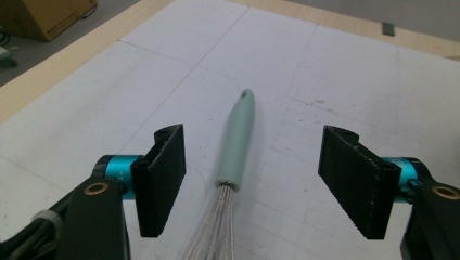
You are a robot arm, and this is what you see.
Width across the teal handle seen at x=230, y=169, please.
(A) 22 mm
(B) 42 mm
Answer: A
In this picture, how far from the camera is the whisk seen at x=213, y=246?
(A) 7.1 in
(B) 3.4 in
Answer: A
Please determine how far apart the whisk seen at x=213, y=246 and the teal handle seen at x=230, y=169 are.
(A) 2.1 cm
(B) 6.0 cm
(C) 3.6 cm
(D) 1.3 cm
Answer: B
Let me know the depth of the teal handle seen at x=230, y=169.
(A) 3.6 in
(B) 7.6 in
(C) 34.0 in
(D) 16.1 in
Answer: B
